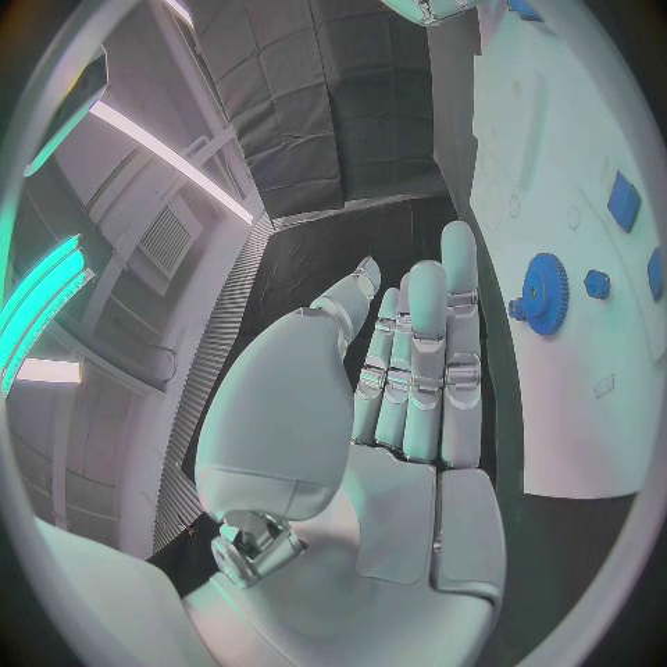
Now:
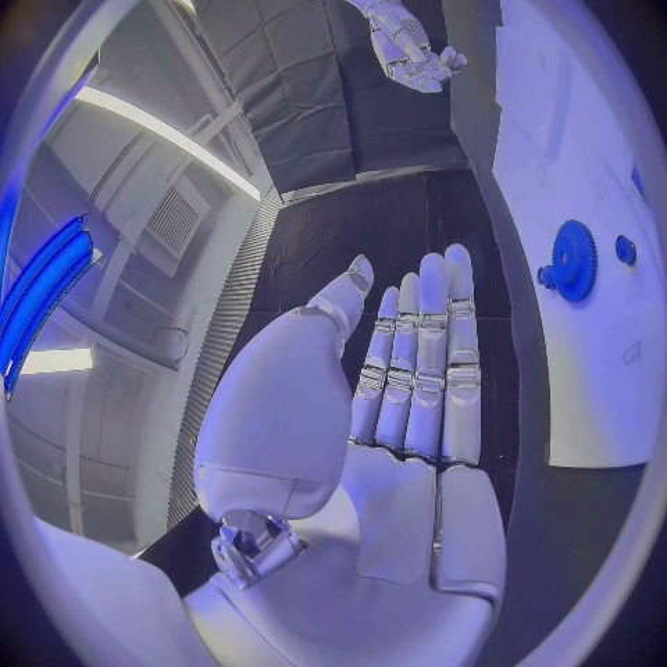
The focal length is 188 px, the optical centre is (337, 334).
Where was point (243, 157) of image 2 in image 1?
[237, 180]
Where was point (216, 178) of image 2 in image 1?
[209, 200]
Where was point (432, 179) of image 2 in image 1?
[418, 207]
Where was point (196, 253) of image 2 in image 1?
[187, 274]
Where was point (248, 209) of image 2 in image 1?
[239, 232]
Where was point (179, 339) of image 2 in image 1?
[168, 360]
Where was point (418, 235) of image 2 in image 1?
[403, 262]
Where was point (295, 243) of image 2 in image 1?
[284, 269]
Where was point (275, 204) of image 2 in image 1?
[266, 230]
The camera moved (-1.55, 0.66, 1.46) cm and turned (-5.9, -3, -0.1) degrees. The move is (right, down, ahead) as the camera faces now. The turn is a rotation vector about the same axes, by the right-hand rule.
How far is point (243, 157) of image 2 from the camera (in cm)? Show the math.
In image 1: (237, 180)
Lens distortion: too large to triangulate
Depth by eye ≈ 207.8 cm
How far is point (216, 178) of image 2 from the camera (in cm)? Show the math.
In image 1: (209, 200)
Lens distortion: too large to triangulate
Depth by eye ≈ 187.5 cm
